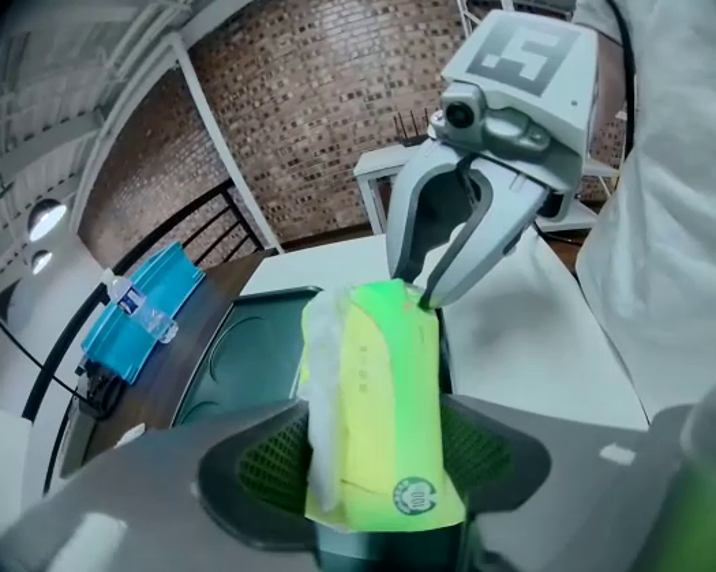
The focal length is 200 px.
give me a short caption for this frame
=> Two robot grippers meet at a bright yellow-green packet above a worktable.
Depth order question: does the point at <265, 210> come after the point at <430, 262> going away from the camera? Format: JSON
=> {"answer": true}
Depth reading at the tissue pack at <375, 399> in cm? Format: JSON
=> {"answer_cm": 7.9}
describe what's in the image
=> A wrist-camera view of a gripper holding a yellow-green packet over a white table with a dark green tray, while a second white robot gripper reaches the packet's top edge, with a blue bin, a plastic bottle and a brick wall behind.
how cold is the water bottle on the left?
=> Can't tell its temperature from a photo.
